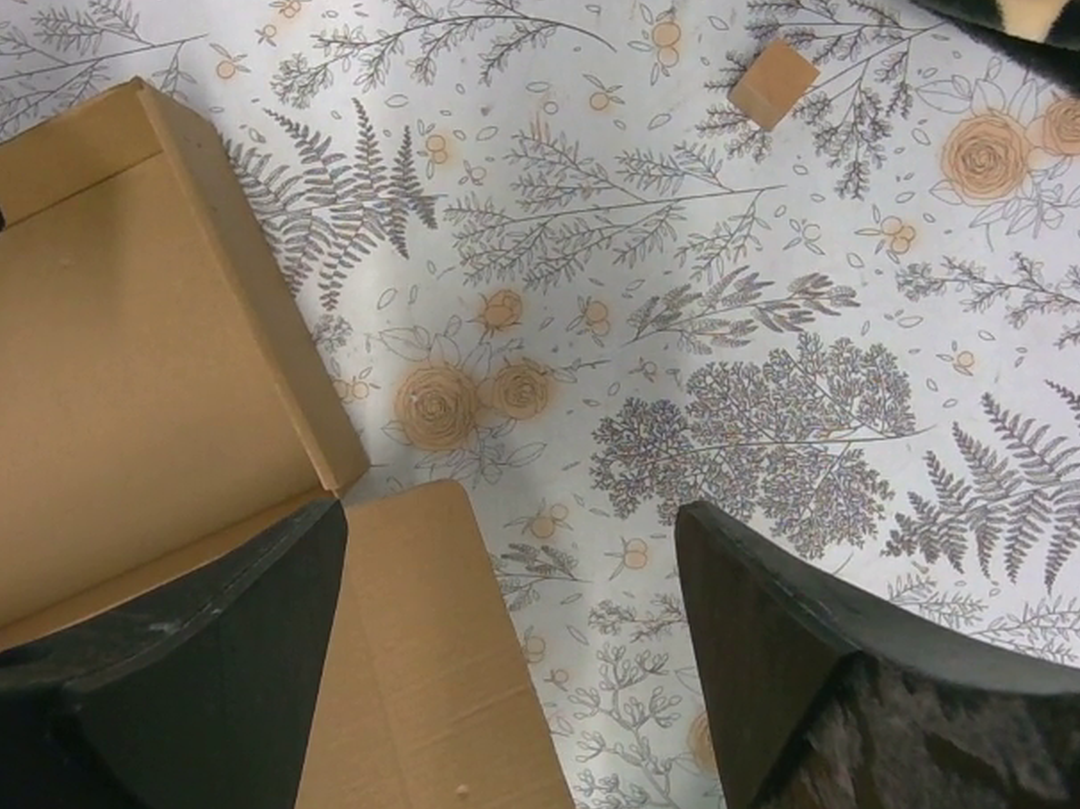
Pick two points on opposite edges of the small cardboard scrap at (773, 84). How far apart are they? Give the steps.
True span ≈ 2.5 cm
Opposite edges: (751, 66), (796, 104)
Span in pixels = sqrt((796 - 751)^2 + (104 - 66)^2) = 59 px
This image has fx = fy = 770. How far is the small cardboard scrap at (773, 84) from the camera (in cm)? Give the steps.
Depth = focal length * true span / span in pixels = 770 * 2.5 / 59 = 32.6 cm
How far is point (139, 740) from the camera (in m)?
0.07
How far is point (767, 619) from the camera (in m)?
0.10
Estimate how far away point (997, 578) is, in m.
0.37
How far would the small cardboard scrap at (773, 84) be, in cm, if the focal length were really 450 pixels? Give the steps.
Depth = focal length * true span / span in pixels = 450 * 2.5 / 59 = 19.1 cm
